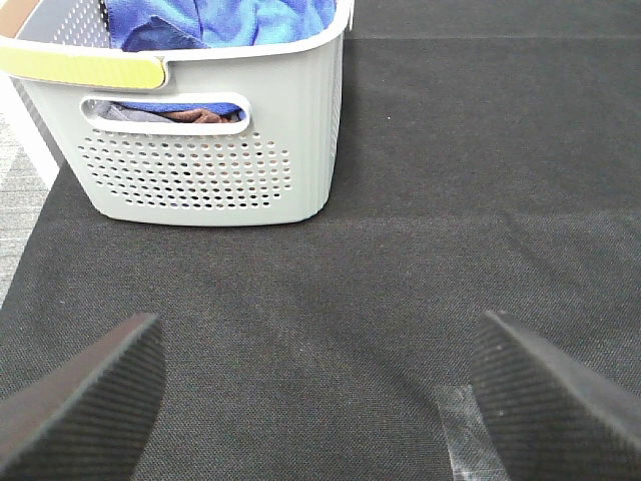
**Question:** how far left-right is the grey basket at x=201, y=170 relative to the hand
**Answer:** 0.092 meters left

**Question:** What's the distance from my viewpoint to the grey basket at x=201, y=170?
**Answer:** about 0.406 meters

